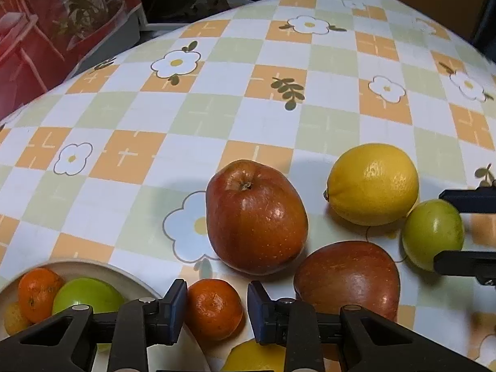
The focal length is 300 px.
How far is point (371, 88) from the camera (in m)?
0.258
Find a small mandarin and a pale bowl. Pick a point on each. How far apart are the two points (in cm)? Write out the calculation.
Small mandarin: pixel (216, 309), depth ≈ 15.9 cm
Pale bowl: pixel (123, 276), depth ≈ 17.6 cm
Offset in the image plane ≈ 5.8 cm
Depth offset = 17.6 - 15.9 = 1.7 cm
Total distance = √(offset in the image plane² + depth offset²) = √(5.8² + 1.7²) = 6.0 cm
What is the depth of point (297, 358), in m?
0.069
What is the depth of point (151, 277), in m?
0.203
